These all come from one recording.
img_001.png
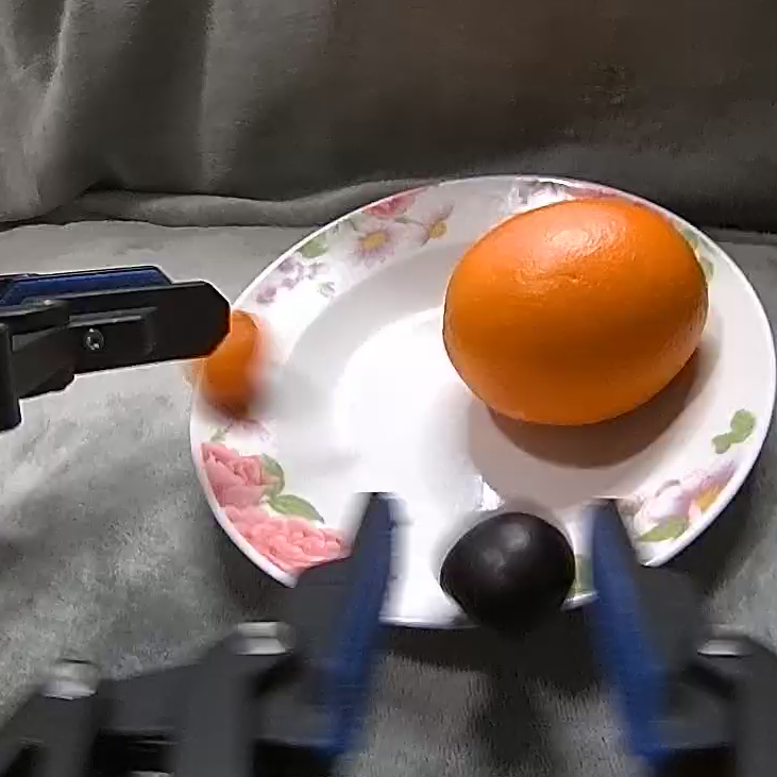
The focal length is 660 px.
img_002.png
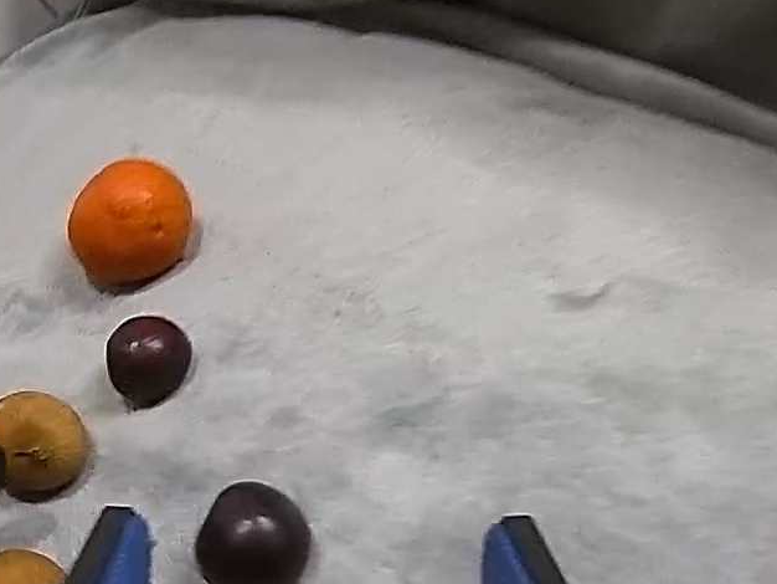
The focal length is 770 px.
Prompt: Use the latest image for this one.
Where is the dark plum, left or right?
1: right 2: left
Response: 2

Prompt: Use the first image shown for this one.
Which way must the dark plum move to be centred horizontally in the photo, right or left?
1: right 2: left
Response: 2

